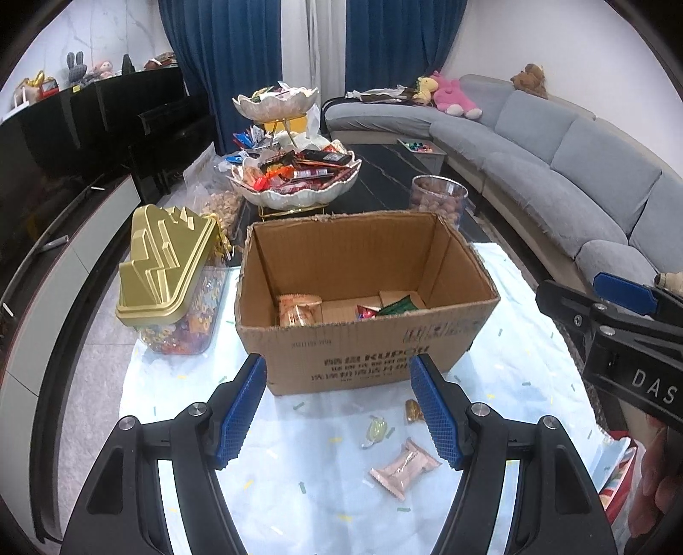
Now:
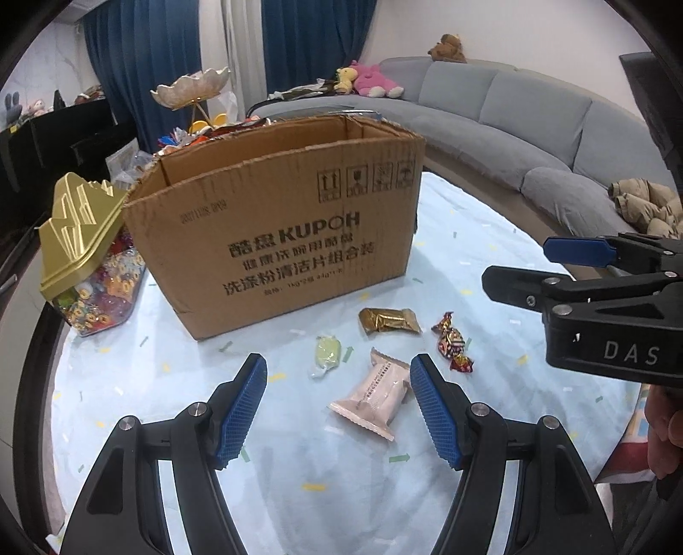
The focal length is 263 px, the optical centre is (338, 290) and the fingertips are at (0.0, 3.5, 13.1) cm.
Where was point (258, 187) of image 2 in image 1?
[359, 335]
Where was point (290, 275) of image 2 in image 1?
[364, 373]
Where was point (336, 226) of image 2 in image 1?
[408, 353]
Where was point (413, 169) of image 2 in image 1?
[481, 321]
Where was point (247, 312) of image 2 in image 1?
[322, 386]
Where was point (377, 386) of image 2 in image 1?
[404, 467]
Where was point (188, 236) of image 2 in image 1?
[294, 353]
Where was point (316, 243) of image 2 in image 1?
[390, 360]
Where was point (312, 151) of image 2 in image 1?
[409, 317]
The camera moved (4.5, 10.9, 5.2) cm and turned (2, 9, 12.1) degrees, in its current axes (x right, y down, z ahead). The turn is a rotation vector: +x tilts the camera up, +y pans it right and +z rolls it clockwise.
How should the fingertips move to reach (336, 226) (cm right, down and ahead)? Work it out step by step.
Match in image 1: (408, 353)
Lens distortion: small
With the camera's turn undone = (408, 353) rotated by (-2, -9, -12.1) degrees = (378, 349)
Shift in y = 349 − 226 = 123 px
Pixels from centre = 349 − 290 = 59 px
Depth = (focal length × move down − pixels from centre × move ahead) ÷ shift = (263 × 10.9 − 59 × 5.2) ÷ 123 = (2866.7 − 306.8) ÷ 123 = 2559.9 ÷ 123 = 20.8 cm
Right of the camera = (x − centre x) × depth ÷ focal length = (336 − 338) × 20.8 ÷ 263 = -0.2 cm
Down from the camera = (y − centre y) × depth ÷ focal length = (226 − 290) × 20.8 ÷ 263 = -5.1 cm
Offset = (right, down, depth) − fingertips = (-0.2, -5.1, 20.8) − (0.0, 3.5, 13.1) = (-0.2, -8.6, 7.7) cm
Between the fingers? no
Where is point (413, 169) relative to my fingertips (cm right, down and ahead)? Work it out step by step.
Match in image 1: (481, 321)
Lens distortion: too large to triangulate
Depth ≈ 19.0 cm
Right of the camera ≈ 6.0 cm
Down from the camera ≈ -9.7 cm
Offset = (right, down, depth) − fingertips = (6.0, -9.7, 19.0) − (0.0, 3.5, 13.1) = (6.0, -13.2, 5.9) cm
Between the fingers? no
